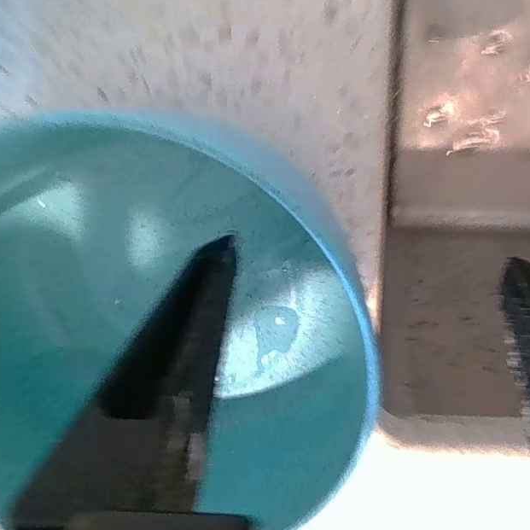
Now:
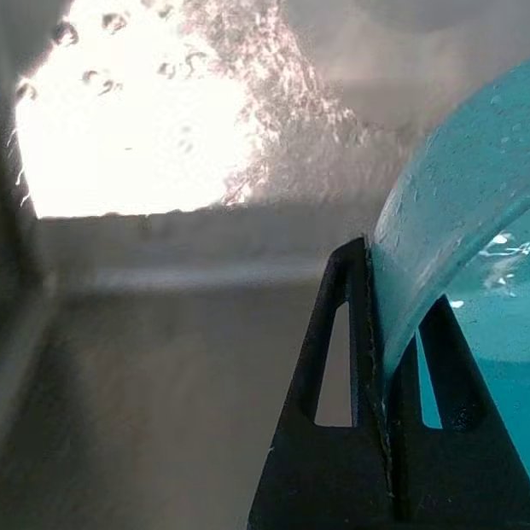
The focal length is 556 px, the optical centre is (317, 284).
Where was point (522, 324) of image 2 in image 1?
out of view
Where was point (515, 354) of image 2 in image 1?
out of view
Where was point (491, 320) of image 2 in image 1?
out of view
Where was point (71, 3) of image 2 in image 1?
out of view
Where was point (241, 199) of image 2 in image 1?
out of view
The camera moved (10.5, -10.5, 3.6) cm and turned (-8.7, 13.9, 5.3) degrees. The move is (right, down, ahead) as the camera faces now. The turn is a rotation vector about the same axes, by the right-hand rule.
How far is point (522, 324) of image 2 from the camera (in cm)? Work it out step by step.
In image 1: out of view, so can't triangulate
Estimated depth ≈ 17.5 cm
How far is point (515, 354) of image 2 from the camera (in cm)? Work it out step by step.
In image 1: out of view, so can't triangulate
Estimated depth ≈ 17.8 cm
